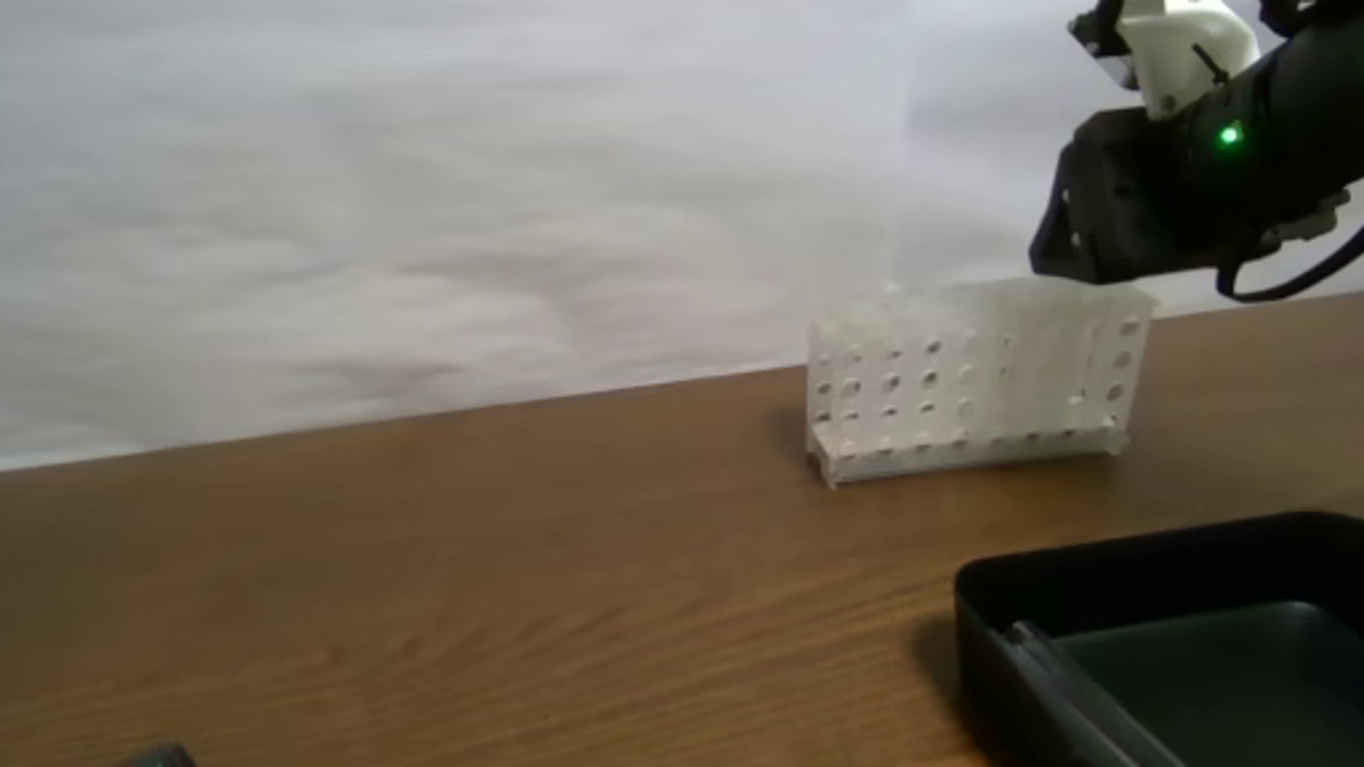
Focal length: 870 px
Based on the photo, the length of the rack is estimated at 7.3 inches.
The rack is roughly 4.1 inches across.
